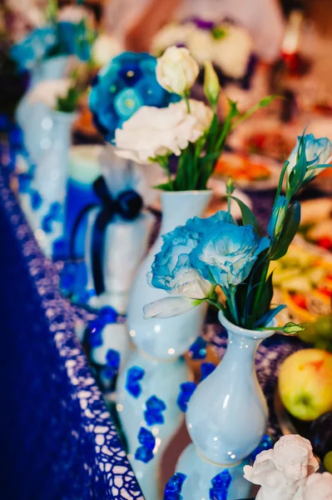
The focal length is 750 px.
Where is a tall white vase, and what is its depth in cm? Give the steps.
Position in the image: (144, 293)
Edges: (156, 357), (180, 192)
Span in pixels = sqrt((180 - 156)**2 + (357 - 192)**2) = 167 px
Actual span ~ 18.0 cm
Depth = focal length * actual span / span in pixels = 750 * 18.0 / 167 = 80.8 cm
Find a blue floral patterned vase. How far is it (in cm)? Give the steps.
Position in the image: (51, 187)
Edges: (44, 252), (61, 112)
Span in pixels = sqrt((61 - 44)**2 + (252 - 112)**2) = 141 px
Actual span ~ 21.5 cm
Depth = focal length * actual span / span in pixels = 750 * 21.5 / 141 = 114.4 cm
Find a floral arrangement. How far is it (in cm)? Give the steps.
Position in the image: (177, 123)
Edges: (157, 60), (200, 188)
Span in pixels = sqrt((200 - 157)**2 + (188 - 60)**2) = 135 px
Actual span ~ 14.0 cm
Depth = focal length * actual span / span in pixels = 750 * 14.0 / 135 = 77.8 cm
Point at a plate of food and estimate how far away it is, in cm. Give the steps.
Position in the image: (248, 171)
Edges: (215, 165), (278, 177)
Span in pixels = sqrt((278 - 215)**2 + (177 - 165)**2) = 64 px
Actual span ~ 12.8 cm
Depth = focal length * actual span / span in pixels = 750 * 12.8 / 64 = 150.0 cm
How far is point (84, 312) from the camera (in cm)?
97.3
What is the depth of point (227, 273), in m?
0.642
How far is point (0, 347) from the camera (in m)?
1.358
